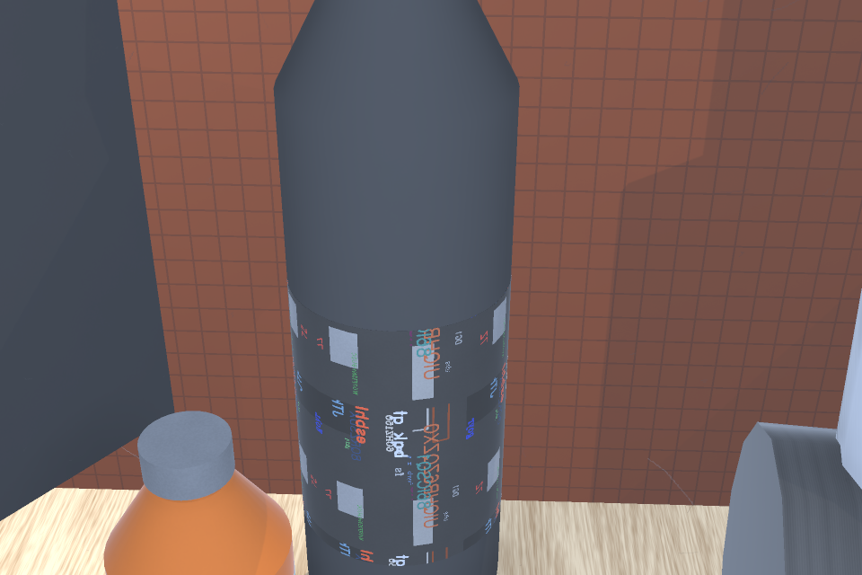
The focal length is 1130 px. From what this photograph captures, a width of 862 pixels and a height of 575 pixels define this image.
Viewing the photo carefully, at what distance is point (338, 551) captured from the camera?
1.546ft

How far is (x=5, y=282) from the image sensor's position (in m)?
0.36

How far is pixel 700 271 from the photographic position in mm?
580

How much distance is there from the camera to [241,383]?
2.056 feet

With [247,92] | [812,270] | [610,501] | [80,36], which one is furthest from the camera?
[610,501]

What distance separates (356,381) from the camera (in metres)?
0.42

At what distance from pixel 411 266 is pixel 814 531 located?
172 millimetres

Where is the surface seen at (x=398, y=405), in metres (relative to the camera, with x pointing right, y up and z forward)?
(-0.012, -0.044, 0.423)

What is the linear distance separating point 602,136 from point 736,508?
0.814 feet

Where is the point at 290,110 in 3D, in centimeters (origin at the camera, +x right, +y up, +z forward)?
(-4.8, 6.0, 38.2)

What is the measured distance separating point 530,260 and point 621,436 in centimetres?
12.6

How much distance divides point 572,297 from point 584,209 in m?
0.05

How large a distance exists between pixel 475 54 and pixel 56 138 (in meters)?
0.14

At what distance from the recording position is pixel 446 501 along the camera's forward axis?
452 mm

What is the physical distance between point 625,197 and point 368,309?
0.670ft

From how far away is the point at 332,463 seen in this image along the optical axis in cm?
44.8

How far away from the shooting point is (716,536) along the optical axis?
53.7 centimetres

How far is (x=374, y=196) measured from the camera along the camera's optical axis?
379 millimetres

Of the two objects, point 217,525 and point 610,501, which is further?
point 610,501

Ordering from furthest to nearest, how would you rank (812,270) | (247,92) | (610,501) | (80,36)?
(610,501) → (812,270) → (247,92) → (80,36)

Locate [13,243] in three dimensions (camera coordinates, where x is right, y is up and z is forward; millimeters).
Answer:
(-134, 14, 360)

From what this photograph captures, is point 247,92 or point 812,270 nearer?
point 247,92

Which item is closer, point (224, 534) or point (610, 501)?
point (224, 534)
